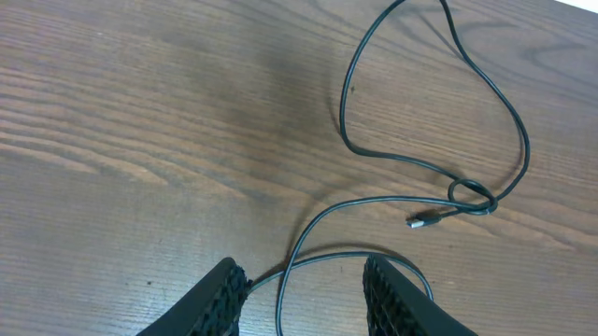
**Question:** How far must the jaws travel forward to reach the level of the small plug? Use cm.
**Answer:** 19.1

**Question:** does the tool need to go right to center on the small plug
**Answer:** Yes

